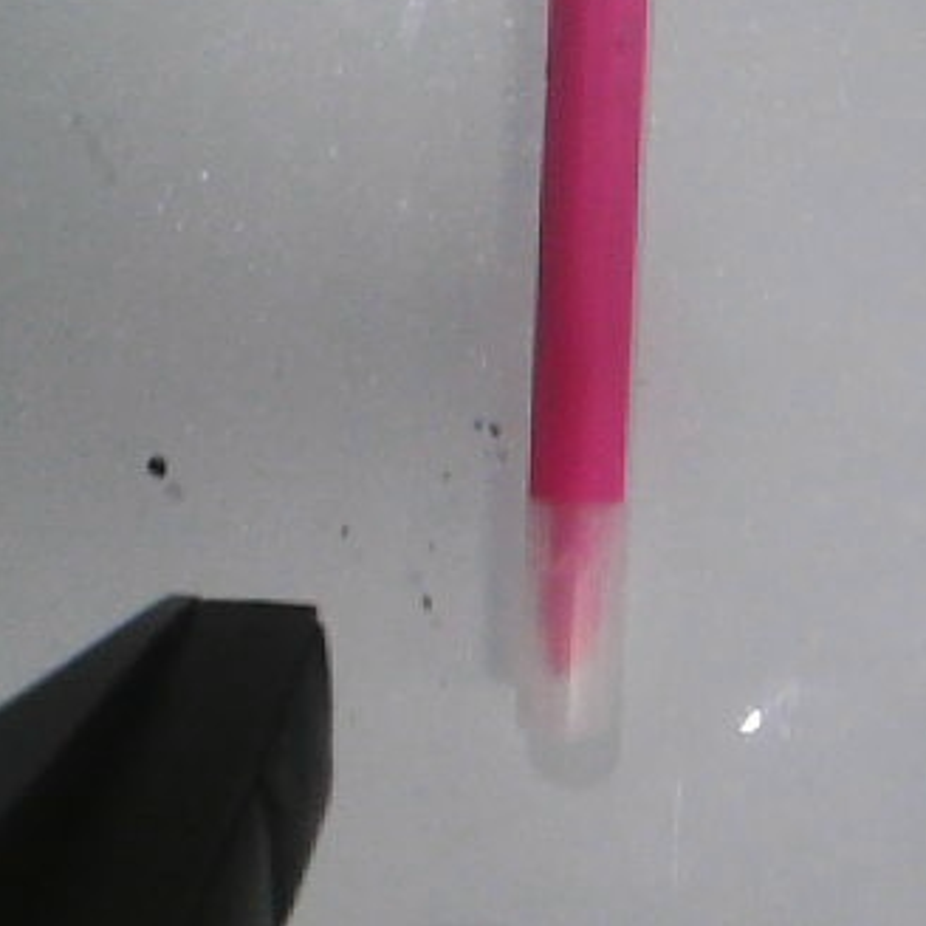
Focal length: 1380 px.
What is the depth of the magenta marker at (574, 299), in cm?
23.0
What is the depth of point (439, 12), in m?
0.235
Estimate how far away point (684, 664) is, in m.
0.233
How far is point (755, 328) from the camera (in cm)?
23.4
